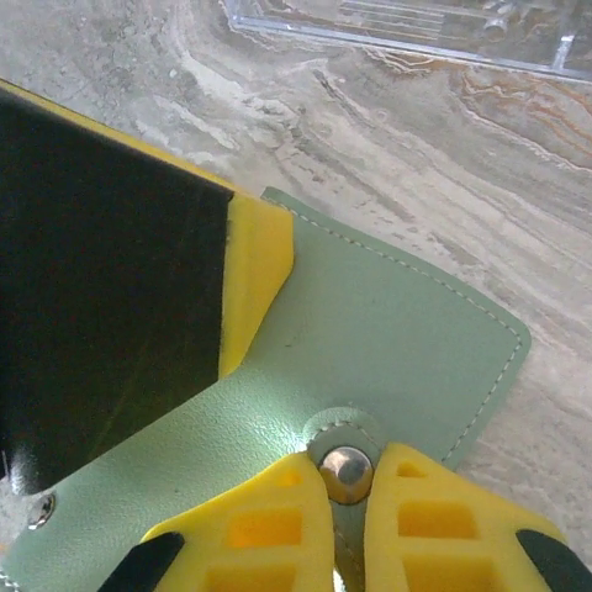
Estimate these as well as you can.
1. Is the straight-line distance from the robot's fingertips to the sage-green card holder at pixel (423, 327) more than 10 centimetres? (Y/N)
N.
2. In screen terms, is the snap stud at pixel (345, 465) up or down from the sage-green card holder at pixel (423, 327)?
Down.
